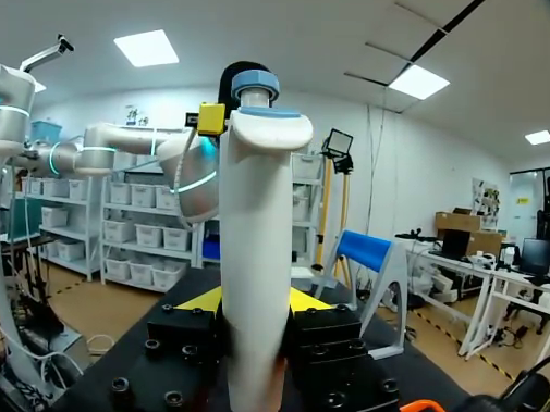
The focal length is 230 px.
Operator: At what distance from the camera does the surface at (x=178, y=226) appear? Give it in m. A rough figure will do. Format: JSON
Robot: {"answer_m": 2.52}
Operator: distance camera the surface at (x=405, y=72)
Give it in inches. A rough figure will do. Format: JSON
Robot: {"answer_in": 74}
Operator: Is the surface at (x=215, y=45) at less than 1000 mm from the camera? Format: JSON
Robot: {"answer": false}
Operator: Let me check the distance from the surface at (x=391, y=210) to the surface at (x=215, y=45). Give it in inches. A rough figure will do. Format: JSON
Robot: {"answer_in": 116}
